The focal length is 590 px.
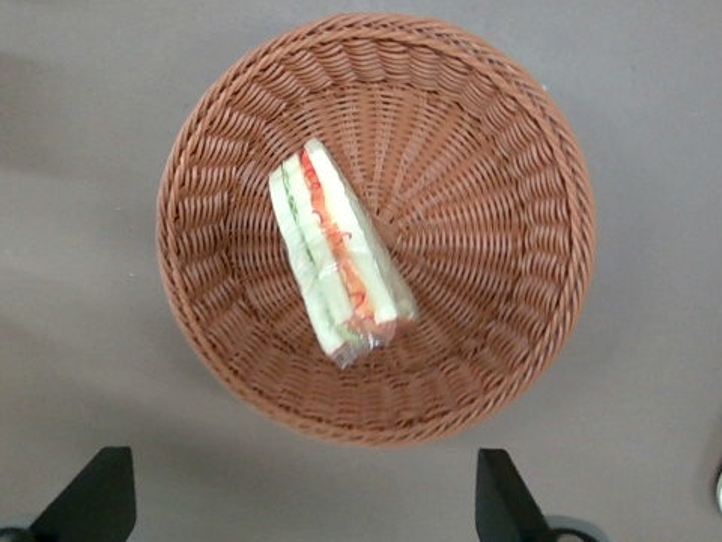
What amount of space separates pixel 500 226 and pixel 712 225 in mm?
157

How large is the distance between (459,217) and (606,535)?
0.30 metres

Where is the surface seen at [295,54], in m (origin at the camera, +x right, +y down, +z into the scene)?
(-0.041, -0.137, 0.368)

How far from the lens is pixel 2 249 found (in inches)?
18.31

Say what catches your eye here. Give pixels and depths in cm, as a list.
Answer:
- basket [515,172]: 41.1 cm
- sandwich [337,255]: 34.2 cm

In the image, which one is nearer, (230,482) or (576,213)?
(576,213)

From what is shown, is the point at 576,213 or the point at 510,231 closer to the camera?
the point at 576,213

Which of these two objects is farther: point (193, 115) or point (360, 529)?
point (360, 529)

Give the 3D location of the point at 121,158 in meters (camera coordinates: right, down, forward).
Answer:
(-0.184, -0.086, 0.443)

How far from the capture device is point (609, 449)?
47.0 centimetres

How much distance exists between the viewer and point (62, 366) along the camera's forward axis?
1.589 ft

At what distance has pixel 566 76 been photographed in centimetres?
41.0

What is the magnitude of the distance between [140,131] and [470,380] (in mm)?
307

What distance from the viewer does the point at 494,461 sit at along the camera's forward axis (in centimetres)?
13.5

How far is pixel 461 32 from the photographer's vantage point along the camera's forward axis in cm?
35.3

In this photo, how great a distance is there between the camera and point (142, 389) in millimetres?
484

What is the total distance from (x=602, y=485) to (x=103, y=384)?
422 millimetres

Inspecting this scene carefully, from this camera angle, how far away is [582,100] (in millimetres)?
413
